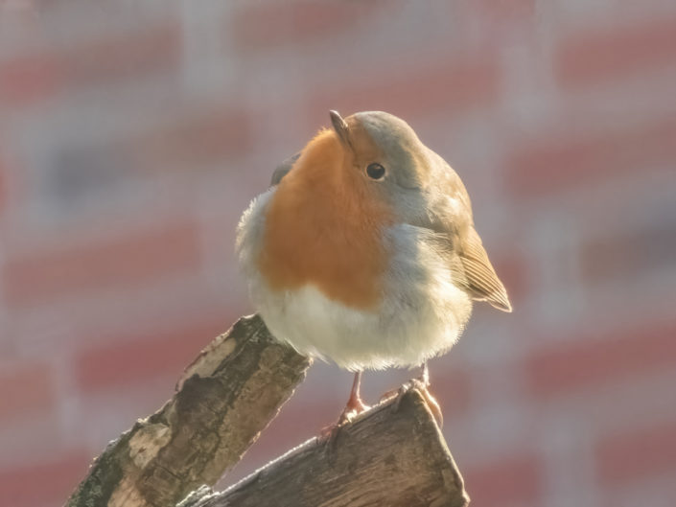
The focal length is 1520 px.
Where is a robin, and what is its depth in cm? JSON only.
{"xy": [365, 249], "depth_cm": 54.2}
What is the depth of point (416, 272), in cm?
55.2
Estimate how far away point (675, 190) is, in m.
0.68
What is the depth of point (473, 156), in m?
0.67
